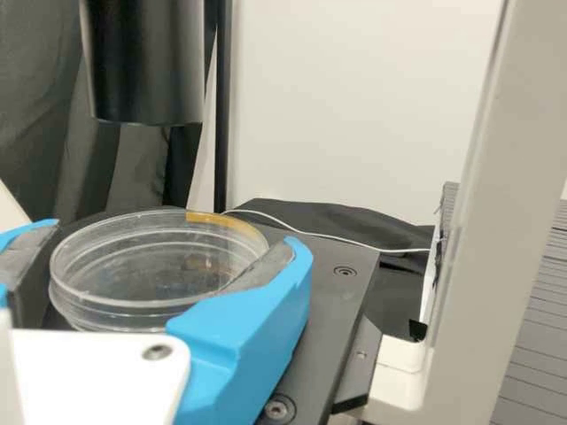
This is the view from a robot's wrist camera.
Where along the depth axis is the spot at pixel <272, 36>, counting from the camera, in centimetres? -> 86.5 centimetres
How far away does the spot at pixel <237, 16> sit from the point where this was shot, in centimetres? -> 87.5 centimetres
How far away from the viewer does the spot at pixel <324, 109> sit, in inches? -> 34.7 inches
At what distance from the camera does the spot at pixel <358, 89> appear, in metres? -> 0.836 metres
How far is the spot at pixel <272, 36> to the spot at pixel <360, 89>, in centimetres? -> 22.3 centimetres
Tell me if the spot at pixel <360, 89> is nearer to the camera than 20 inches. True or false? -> false
